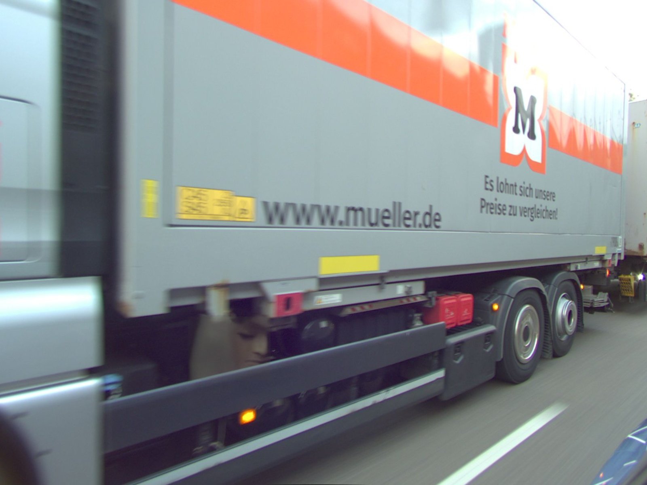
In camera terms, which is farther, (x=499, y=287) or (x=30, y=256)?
(x=499, y=287)

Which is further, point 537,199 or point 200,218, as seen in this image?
point 537,199

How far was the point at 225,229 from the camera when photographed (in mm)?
1860

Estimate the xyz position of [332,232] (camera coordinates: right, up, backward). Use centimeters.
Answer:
(5, 6, -232)

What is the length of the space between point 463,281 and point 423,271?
153 centimetres

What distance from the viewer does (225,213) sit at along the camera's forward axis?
5.95 feet

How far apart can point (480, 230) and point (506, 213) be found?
19.9 inches

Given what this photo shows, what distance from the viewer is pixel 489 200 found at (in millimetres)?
3524

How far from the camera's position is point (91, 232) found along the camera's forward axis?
155 centimetres

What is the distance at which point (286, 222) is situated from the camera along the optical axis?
6.90 feet

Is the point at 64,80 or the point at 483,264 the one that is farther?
the point at 483,264

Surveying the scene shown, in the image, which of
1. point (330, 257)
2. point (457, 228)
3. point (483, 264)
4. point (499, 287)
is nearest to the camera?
point (330, 257)

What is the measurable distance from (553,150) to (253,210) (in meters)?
3.89

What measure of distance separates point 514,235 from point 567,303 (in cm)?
196

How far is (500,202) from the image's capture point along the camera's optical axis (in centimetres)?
359

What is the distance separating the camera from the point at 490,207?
11.6 ft

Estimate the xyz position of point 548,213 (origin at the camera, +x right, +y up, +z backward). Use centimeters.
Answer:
(243, 31, -437)

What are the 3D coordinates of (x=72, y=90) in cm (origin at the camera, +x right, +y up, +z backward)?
(-99, 58, -156)

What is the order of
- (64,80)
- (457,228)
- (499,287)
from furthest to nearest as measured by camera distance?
(499,287), (457,228), (64,80)

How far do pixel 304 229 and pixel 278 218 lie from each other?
0.21 m

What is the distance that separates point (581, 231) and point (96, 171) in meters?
5.56

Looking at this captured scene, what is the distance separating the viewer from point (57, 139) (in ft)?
4.92

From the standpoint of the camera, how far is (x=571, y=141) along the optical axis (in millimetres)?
4808
